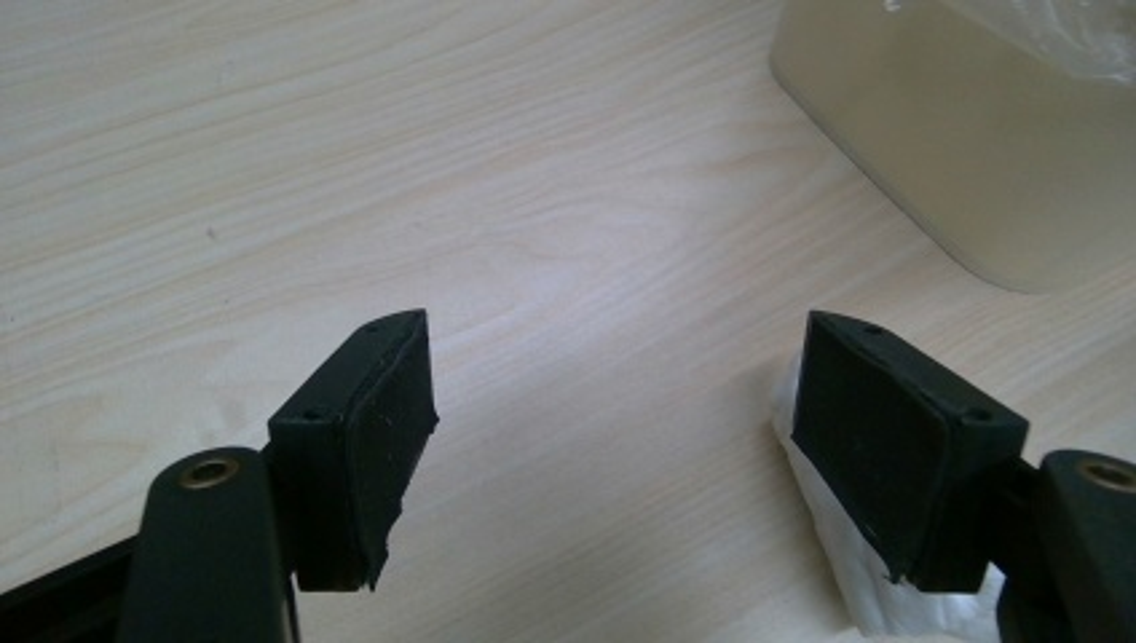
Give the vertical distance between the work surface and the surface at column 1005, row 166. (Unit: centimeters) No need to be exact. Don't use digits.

Four centimetres

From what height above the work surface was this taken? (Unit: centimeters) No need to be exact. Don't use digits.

Sixteen centimetres

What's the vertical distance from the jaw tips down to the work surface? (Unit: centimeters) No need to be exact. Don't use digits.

Six centimetres

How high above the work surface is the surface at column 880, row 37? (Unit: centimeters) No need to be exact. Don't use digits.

Four centimetres

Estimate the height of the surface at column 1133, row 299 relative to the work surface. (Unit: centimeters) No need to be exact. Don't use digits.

Zero centimetres

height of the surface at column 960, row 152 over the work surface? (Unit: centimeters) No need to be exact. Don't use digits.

Three centimetres

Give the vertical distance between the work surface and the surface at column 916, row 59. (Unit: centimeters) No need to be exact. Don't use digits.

Five centimetres

